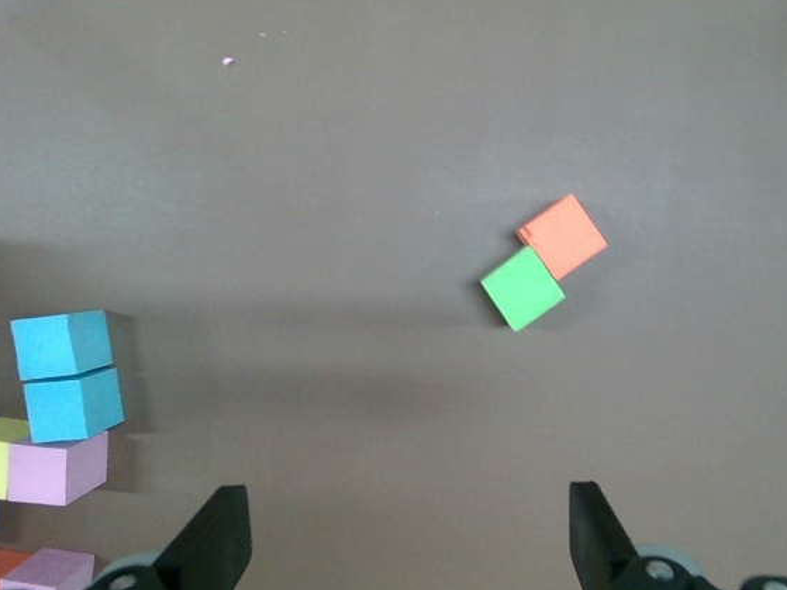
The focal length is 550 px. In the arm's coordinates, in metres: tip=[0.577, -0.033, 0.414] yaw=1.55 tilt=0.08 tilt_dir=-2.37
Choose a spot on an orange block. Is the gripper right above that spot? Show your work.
Orange block: pixel (563, 237)
Going straight down, the gripper lands at: (455, 324)
Offset right in the image ≈ 0.104 m
Offset up in the image ≈ 0.088 m
Image right, in the arm's axes = (cos(yaw), sin(yaw)) = (cos(1.55), sin(1.55)) = (0.021, 1.000)
Image up, in the arm's axes = (-sin(yaw), cos(yaw)) = (-1.000, 0.021)
Move = offset right × image right + offset up × image up = 0.104 × (0.021, 1.000) + 0.088 × (-1.000, 0.021) = (-0.086, 0.106) m
Goal = tip + move = (0.577, -0.033) + (-0.086, 0.106) = (0.491, 0.073) m
Length of the move = √((-0.086)² + 0.106²) = 0.136 m
Lined up (within 0.02 m)? 0.136 ≥ 0.02, so no
